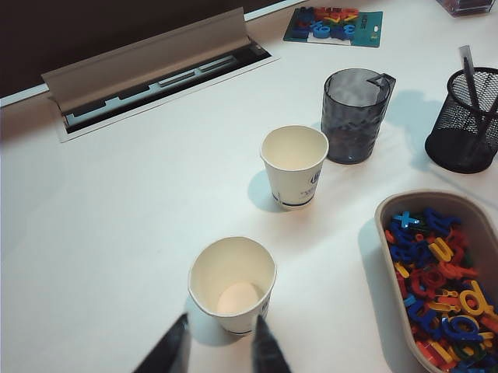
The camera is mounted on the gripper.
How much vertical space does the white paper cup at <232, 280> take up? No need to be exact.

0.09 metres

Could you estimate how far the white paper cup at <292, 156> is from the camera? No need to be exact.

0.43 metres

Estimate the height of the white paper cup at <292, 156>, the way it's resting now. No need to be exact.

0.09 metres

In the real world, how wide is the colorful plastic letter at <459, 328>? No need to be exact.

0.02 metres

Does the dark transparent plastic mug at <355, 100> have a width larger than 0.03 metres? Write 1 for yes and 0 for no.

1

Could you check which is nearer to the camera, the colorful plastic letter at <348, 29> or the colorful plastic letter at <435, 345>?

the colorful plastic letter at <435, 345>

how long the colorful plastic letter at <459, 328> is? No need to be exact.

0.03 metres

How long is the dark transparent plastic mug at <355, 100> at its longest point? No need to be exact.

0.12 metres

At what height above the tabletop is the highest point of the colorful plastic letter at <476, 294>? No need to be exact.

0.03 metres

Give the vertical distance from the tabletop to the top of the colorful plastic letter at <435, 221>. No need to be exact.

0.04 metres

